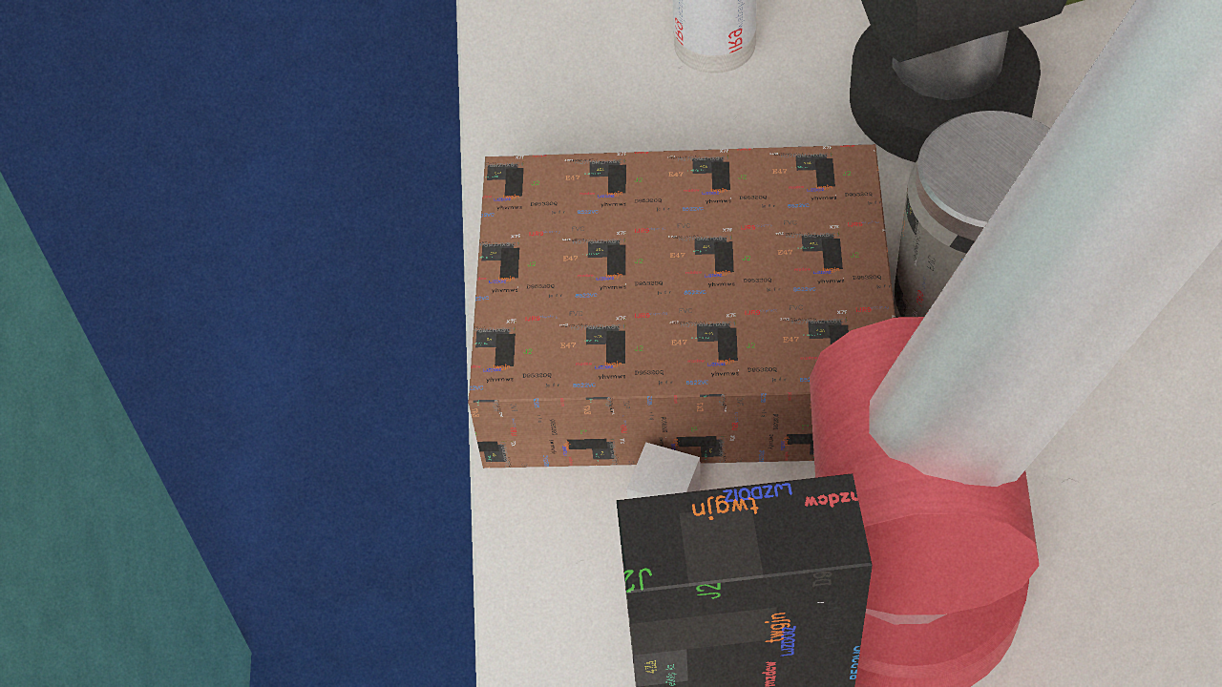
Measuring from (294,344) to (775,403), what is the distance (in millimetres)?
1367

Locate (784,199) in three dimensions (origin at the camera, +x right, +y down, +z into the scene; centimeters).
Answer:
(9.0, -7.4, 88.0)

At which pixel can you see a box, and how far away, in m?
(668,300), 0.846 m

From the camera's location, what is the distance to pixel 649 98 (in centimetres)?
101.2

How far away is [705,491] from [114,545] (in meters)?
0.905

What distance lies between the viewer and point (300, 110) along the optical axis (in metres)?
2.333

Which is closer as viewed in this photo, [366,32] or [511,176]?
[511,176]

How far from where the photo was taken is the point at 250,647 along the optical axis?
186.1 centimetres

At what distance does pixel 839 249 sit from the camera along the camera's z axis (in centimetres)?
85.9

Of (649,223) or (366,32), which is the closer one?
(649,223)

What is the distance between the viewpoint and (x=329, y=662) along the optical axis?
72.63 inches

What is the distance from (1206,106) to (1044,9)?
42.2cm

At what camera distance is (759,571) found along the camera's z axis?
60.1cm

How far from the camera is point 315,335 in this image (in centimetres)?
210.6

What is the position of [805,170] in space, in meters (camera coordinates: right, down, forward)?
(0.102, -0.091, 0.891)

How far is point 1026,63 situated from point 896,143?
0.087 meters

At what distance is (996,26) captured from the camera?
0.900m
